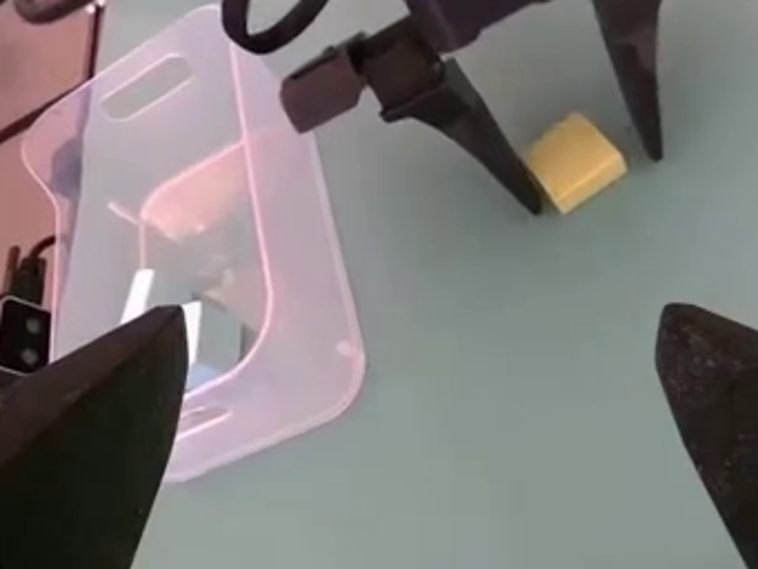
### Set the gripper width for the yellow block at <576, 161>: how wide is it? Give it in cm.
3.1cm

